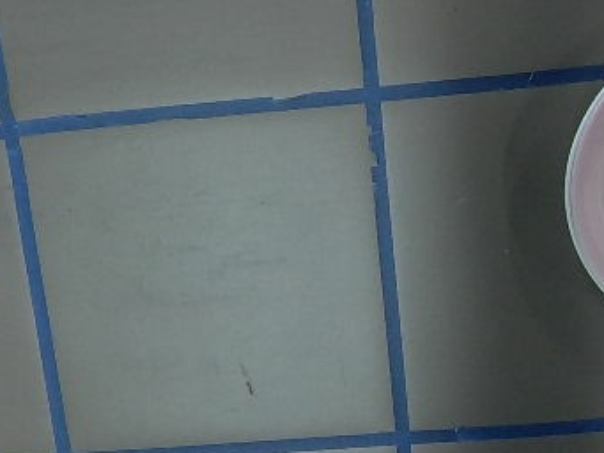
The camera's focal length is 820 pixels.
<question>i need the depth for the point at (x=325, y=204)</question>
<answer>Approximately 54.3 cm.</answer>
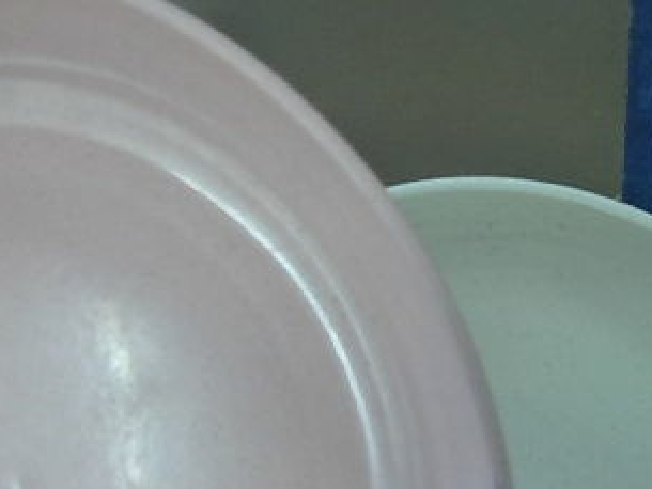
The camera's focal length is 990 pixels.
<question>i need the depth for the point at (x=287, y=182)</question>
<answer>Approximately 16.6 cm.</answer>
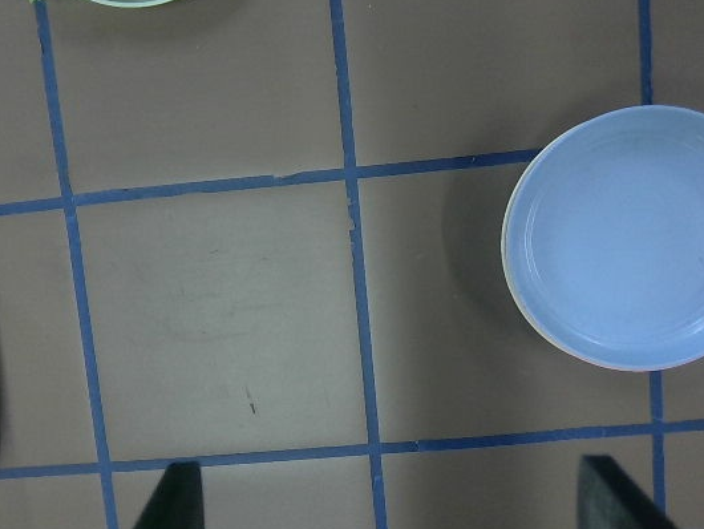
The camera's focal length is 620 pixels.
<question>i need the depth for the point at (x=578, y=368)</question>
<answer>Approximately 52.7 cm.</answer>
